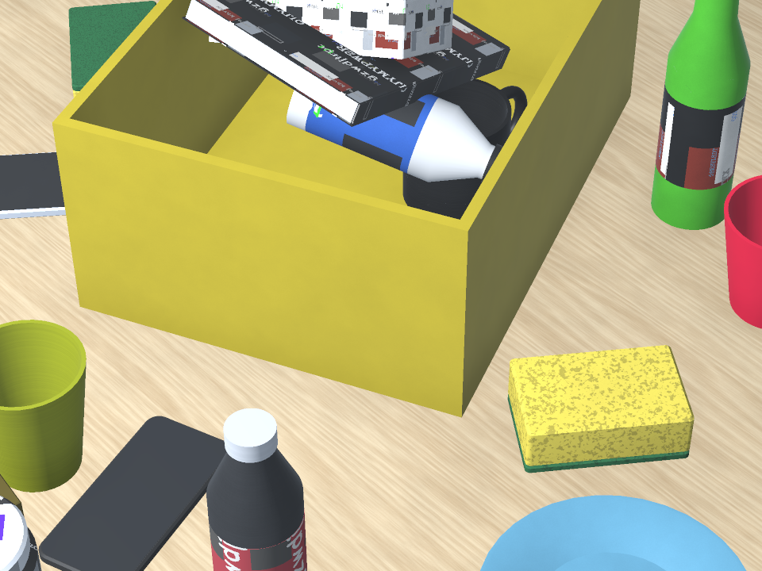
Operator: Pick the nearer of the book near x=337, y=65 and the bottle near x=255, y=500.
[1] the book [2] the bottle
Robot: 2
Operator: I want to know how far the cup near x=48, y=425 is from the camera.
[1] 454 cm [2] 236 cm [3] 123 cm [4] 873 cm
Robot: 3
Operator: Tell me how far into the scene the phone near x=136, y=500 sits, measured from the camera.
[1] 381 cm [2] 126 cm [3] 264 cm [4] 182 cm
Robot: 2
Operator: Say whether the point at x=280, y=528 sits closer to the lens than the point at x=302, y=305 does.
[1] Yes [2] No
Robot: 1
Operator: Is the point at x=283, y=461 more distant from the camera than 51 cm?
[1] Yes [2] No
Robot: 1
